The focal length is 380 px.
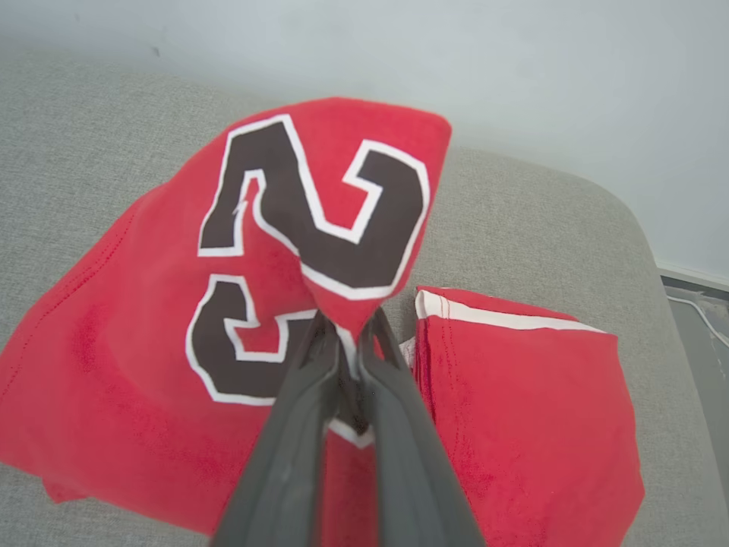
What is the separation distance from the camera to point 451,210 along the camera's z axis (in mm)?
322

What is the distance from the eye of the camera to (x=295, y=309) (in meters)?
0.099

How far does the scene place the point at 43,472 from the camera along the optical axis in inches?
6.55

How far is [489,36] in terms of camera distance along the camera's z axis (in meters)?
0.409

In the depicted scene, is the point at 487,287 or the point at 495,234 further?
the point at 495,234

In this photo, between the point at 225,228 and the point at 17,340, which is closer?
the point at 225,228

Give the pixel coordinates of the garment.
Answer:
[143,343]

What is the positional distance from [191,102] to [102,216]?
0.133 metres

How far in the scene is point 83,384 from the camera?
0.554 ft

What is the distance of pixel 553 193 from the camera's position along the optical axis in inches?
15.05

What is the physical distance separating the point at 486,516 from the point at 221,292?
0.168 meters

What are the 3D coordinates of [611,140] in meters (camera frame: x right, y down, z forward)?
(0.348, -0.187, 0.519)

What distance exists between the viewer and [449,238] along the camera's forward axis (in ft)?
0.996

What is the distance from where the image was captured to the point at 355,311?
0.265 feet

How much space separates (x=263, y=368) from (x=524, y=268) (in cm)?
26.5

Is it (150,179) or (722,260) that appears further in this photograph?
(722,260)

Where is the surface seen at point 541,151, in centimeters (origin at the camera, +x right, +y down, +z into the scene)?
(25.9, -17.8, 54.3)

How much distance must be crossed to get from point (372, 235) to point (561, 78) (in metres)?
0.490
